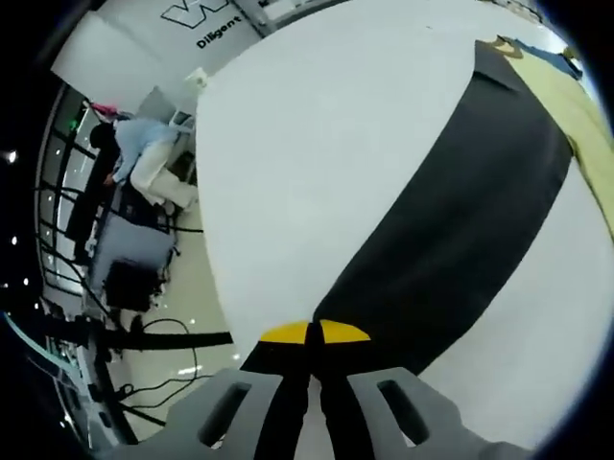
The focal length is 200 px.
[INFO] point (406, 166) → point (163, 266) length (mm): 2150
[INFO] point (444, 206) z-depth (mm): 116
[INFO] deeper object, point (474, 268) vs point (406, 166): point (406, 166)
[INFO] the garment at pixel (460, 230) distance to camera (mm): 107
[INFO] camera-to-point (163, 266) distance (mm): 1600
